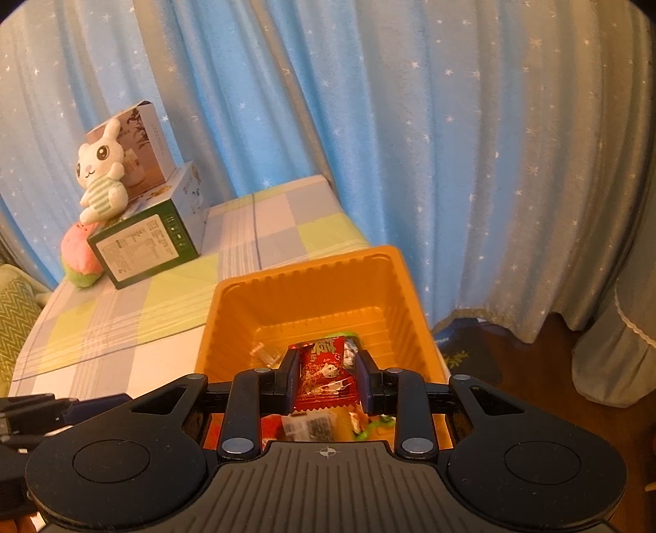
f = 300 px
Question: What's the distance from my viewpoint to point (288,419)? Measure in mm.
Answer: Close to 257 mm.

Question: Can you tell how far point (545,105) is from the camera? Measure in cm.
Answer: I'd say 54.1 cm.

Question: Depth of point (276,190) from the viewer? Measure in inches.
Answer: Point (276,190) sits about 27.3 in away.

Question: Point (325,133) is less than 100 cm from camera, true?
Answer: yes

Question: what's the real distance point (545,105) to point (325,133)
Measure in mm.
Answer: It comes to 591 mm.

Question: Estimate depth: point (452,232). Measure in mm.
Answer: I'd estimate 874 mm.

